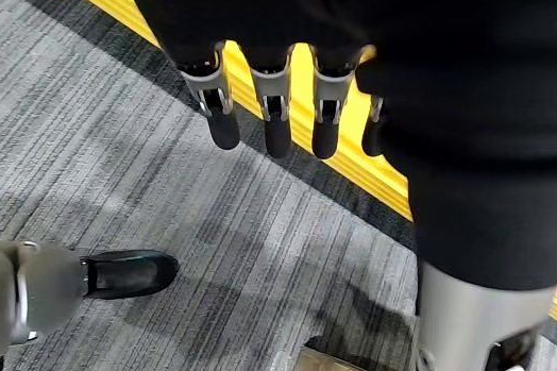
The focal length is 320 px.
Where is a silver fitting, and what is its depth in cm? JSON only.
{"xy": [216, 82], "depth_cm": 12.5}
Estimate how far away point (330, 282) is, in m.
0.693
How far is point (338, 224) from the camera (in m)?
0.715
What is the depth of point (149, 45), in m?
0.636
